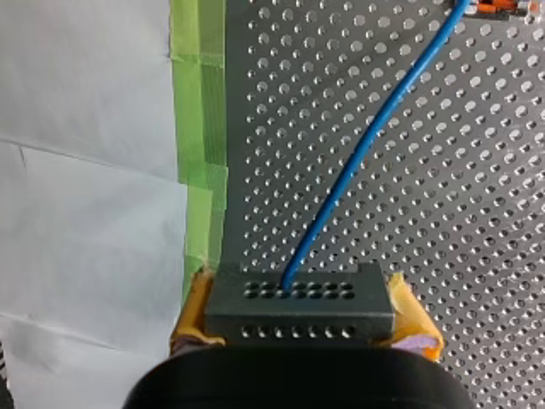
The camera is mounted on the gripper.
Q1. Depth reading at the point at (227, 51)?
1: 72.9 cm
2: 18.1 cm
3: 28.8 cm
4: 45.8 cm
A1. 4

Q2. How far off is the point at (205, 234) from whoever took this picture?
1: 53.4 cm
2: 105.4 cm
A2. 1

Q3. How far back from the lens is the point at (103, 377)?
1: 39.3 cm
2: 66.1 cm
A3. 2

Q4. I'm trying to figure out if the point at (326, 258) or the point at (533, 167) is closer to the camera. Which?
1: the point at (533, 167)
2: the point at (326, 258)
A4. 1

Q5. Work out how far the point at (77, 97) is from the camera's viewpoint.
1: 51.4 cm
2: 26.7 cm
A5. 1

Q6. Would you say the point at (322, 179) lies more than 70 cm from where the camera is?
1: No
2: Yes
A6. 1

